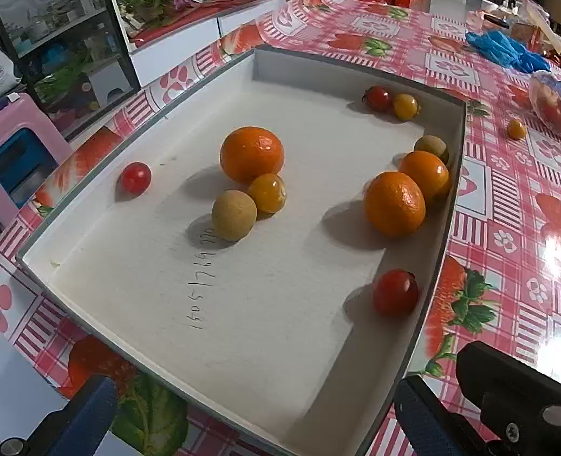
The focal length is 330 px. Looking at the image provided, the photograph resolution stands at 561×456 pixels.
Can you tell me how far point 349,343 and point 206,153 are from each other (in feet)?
0.572

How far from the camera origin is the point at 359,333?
0.158 m

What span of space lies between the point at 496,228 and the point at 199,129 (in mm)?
246

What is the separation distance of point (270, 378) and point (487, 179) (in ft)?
0.749

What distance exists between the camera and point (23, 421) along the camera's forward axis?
616 millimetres

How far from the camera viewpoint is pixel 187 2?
4.915 ft

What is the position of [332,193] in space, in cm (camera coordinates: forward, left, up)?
(21.9, -3.4, 2.3)

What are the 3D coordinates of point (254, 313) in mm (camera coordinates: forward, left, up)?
(166, 13, -43)

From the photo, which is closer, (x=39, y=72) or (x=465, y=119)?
(x=465, y=119)

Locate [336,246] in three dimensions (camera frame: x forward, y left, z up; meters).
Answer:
(0.191, -0.032, -0.010)

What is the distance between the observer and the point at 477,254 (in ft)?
0.626

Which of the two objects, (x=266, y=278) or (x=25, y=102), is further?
(x=25, y=102)

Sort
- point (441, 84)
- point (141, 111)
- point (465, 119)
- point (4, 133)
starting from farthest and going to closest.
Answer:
point (4, 133) > point (441, 84) > point (141, 111) > point (465, 119)

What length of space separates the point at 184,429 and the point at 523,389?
139mm

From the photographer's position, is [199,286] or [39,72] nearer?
[199,286]

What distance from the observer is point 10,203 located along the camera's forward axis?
77.4cm

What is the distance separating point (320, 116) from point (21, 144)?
960mm

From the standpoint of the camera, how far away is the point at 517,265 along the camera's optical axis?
0.185 m

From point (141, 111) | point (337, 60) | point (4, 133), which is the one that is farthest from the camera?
point (4, 133)

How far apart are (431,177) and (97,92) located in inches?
59.36

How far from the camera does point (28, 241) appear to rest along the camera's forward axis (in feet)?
0.536

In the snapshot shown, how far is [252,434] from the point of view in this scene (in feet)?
0.344

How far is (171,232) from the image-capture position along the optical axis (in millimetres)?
201
